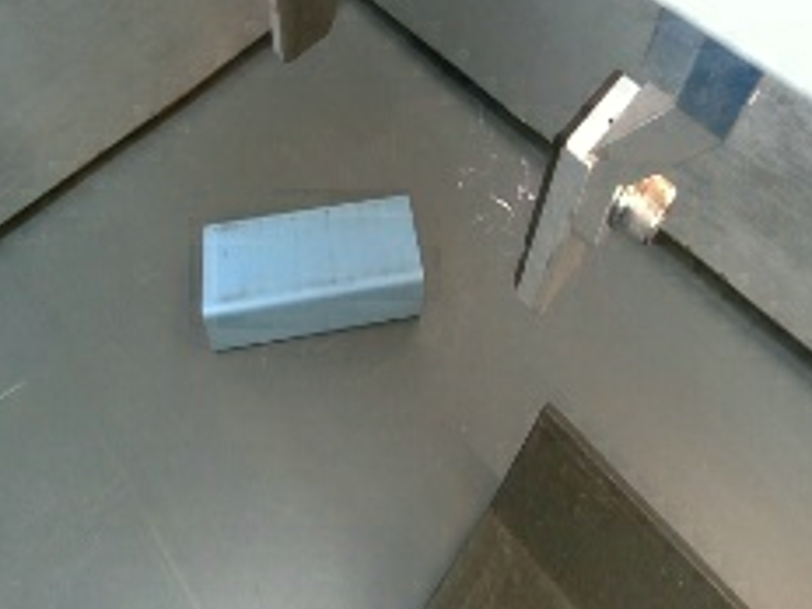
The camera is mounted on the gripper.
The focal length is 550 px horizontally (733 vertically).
Q1. Please report the distance between the lens and the block located at x=274, y=278. Answer in centimetres. Digits only.
A1. 24.9

Q2. What's the biggest dimension of the block located at x=274, y=278, in centimetres? Digits only.
A2. 9.6

